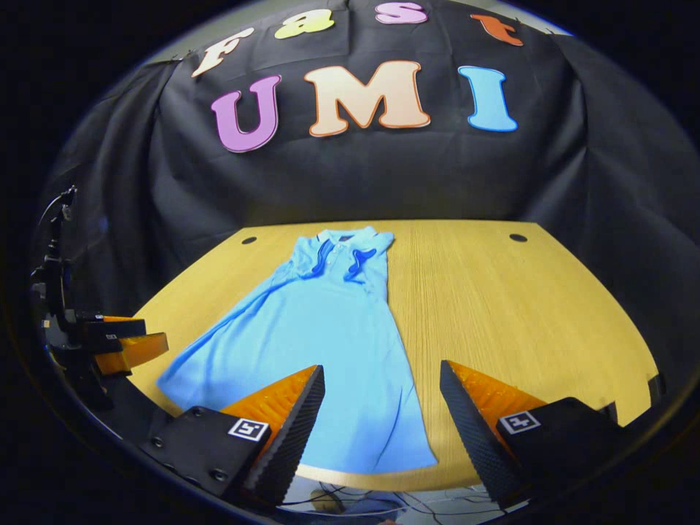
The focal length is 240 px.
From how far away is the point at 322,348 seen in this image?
1.038ft

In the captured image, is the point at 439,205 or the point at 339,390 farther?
the point at 439,205

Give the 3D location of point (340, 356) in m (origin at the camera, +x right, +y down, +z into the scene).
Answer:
(-0.017, 0.147, 0.298)

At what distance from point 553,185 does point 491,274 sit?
555mm

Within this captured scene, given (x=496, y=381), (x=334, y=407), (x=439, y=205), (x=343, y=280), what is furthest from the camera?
(x=439, y=205)

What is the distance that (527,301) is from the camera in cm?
31.4

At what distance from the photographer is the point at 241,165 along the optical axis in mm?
695

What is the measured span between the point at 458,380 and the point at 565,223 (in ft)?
3.05

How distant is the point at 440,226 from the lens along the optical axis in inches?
25.64

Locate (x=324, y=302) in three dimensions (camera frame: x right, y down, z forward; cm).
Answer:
(-4.7, 8.0, 40.9)

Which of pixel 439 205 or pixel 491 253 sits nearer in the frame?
pixel 491 253

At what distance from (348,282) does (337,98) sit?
61.8cm

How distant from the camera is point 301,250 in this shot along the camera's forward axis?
61.0 cm

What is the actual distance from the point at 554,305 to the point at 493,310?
5.07 inches

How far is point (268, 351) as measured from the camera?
0.32 meters

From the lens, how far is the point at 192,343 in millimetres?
334

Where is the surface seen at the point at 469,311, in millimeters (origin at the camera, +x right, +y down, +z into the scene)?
(188, 89, 328)

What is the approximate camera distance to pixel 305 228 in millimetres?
773

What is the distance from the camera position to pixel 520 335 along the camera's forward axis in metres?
0.26

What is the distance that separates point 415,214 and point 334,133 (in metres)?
0.40

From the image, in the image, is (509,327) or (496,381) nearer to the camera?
(496,381)

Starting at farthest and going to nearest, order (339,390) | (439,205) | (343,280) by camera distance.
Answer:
(439,205), (343,280), (339,390)

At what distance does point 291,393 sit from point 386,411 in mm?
168
